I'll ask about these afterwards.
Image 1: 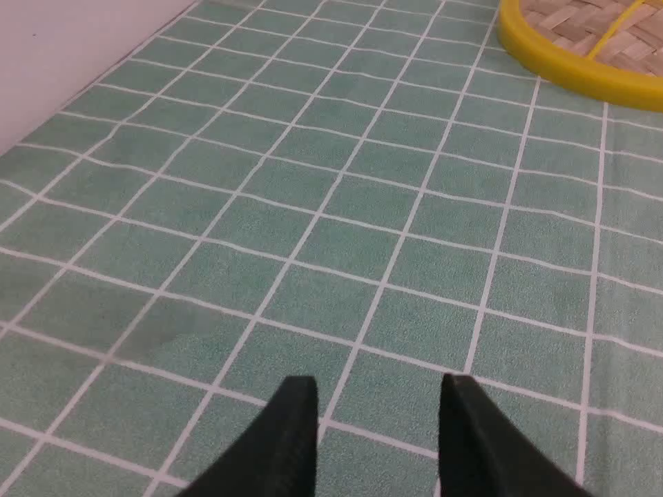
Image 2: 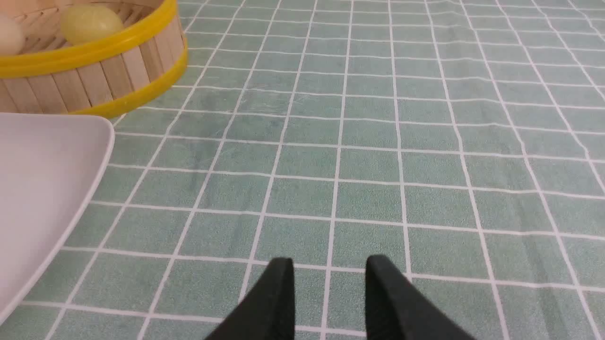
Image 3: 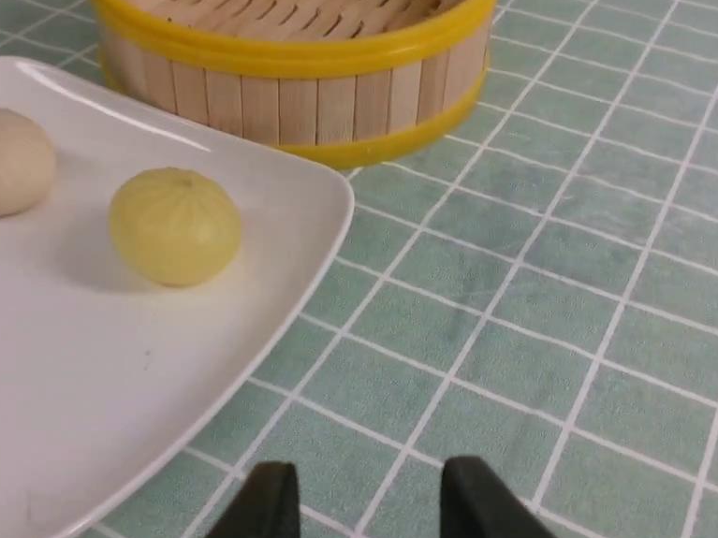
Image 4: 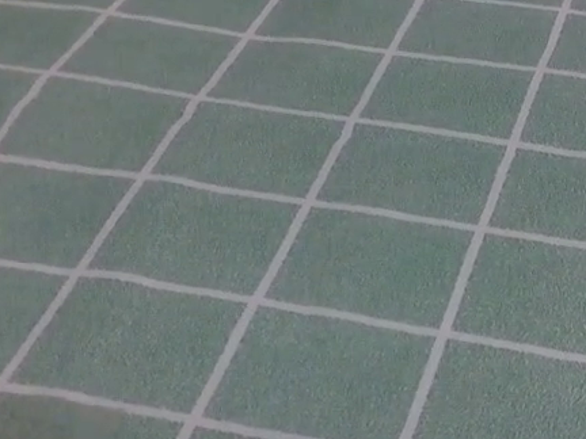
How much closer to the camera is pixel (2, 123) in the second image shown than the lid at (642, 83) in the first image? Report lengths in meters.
0.092 m

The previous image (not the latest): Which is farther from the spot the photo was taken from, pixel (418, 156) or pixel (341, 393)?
Pixel (418, 156)

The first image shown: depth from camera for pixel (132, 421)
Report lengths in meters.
About 0.254 m

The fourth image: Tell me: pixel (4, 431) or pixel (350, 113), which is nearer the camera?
Pixel (4, 431)

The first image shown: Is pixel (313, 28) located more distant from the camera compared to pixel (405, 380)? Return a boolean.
True

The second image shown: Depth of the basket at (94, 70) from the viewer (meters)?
About 0.350 m

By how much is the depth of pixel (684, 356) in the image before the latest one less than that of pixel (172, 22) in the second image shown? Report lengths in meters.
0.055 m

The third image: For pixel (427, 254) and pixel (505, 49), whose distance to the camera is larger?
Pixel (505, 49)

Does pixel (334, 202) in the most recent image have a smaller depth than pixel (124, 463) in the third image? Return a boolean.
False

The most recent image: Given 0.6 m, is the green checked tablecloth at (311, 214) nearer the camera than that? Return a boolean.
True

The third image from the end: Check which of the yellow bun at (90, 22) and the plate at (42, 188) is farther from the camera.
The yellow bun

